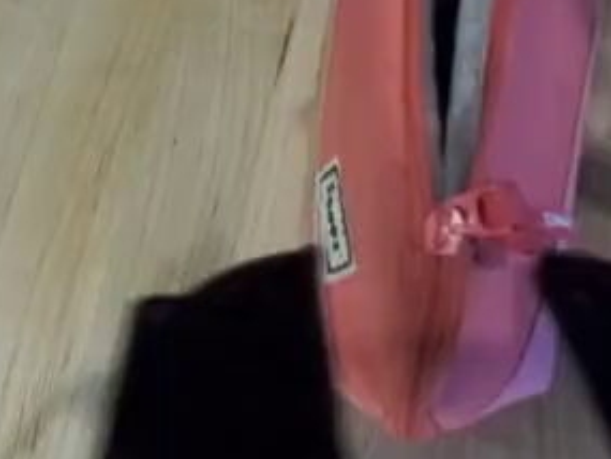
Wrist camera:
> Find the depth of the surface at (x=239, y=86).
About 30.9 cm from the camera.
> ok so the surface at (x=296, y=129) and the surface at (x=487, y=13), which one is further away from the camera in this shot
The surface at (x=296, y=129) lies farther out.
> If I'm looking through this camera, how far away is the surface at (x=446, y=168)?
Roughly 21.0 cm.
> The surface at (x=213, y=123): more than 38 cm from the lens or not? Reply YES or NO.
NO
